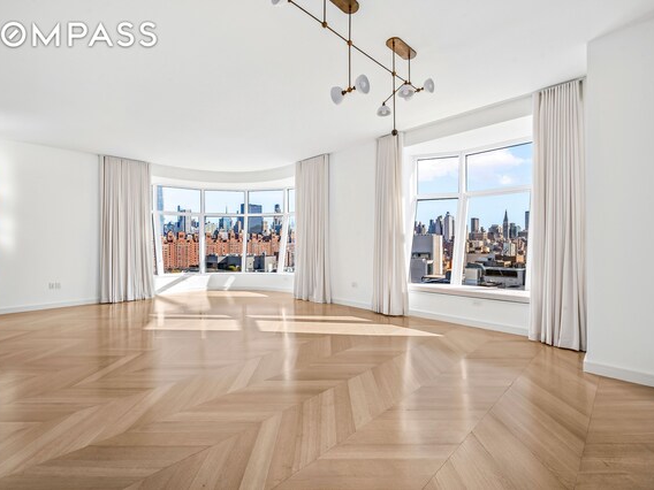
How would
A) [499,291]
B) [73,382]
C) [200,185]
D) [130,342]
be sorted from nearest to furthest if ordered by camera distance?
1. [73,382]
2. [130,342]
3. [499,291]
4. [200,185]

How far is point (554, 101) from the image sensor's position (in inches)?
153

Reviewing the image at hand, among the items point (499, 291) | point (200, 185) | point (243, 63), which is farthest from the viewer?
point (200, 185)

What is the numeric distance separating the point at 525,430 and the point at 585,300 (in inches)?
85.7

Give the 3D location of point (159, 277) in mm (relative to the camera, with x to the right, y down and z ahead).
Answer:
(-3574, 701, 7752)

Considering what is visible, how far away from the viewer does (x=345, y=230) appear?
253 inches

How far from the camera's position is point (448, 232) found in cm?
558

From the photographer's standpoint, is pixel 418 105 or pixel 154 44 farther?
pixel 418 105

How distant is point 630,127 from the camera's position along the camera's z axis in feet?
9.47

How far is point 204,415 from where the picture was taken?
7.31 ft

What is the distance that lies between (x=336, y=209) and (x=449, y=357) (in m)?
3.69

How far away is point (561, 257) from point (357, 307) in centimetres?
314

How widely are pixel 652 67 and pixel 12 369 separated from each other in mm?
5583

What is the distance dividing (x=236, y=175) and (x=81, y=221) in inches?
125

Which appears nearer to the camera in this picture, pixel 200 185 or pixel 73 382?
pixel 73 382

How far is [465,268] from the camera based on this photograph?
5.42m

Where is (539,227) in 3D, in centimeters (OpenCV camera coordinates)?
(229, -19, 402)

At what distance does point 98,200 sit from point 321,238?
4.08 meters

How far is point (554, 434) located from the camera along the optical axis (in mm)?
2070

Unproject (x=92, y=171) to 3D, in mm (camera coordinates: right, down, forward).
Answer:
(-4168, -1297, 6441)

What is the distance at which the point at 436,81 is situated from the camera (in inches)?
148

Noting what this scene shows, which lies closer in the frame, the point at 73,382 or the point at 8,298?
the point at 73,382

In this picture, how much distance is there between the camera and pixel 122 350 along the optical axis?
3601 mm
